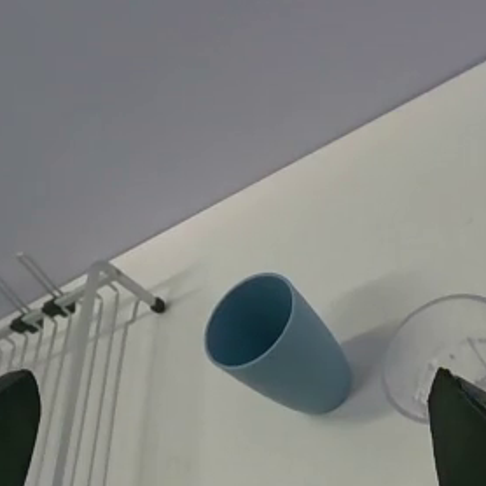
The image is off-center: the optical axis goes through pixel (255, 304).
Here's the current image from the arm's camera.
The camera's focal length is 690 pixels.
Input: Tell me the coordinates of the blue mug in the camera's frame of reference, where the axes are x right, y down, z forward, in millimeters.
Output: [-8, 23, 523]
